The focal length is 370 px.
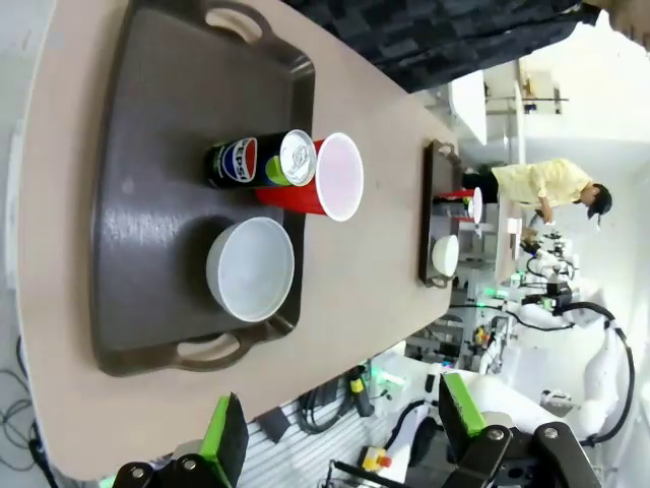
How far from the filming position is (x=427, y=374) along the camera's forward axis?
43.50 inches

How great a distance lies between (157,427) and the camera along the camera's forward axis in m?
0.36

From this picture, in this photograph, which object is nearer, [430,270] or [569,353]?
[430,270]

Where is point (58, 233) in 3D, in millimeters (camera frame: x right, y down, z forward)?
(-220, -16, 259)

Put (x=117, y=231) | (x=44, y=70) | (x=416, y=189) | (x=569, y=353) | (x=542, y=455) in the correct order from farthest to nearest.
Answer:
(x=569, y=353)
(x=416, y=189)
(x=117, y=231)
(x=44, y=70)
(x=542, y=455)

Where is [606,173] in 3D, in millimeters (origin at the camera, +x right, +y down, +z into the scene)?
(3810, -1034, 3708)

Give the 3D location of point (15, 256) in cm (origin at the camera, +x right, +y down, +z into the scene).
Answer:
(-24.3, 0.4, 22.6)

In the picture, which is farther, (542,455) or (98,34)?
(98,34)

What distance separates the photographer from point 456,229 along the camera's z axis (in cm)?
111.6

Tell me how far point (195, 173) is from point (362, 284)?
0.42 meters

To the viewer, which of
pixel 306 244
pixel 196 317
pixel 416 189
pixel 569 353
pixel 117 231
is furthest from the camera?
pixel 569 353

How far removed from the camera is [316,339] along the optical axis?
1.976 feet

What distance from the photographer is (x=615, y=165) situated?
3.56 metres

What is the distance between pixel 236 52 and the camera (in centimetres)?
40.4

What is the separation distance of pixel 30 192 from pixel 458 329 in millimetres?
3252

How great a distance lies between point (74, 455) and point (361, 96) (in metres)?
0.70

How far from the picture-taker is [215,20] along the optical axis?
36.7 cm

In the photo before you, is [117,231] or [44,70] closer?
[44,70]

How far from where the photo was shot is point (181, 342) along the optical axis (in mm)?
381

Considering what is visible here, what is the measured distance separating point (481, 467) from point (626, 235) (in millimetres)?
5454

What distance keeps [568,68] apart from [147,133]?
20.220 feet

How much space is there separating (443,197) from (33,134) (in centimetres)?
96.8

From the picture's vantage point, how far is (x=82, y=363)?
0.28 metres
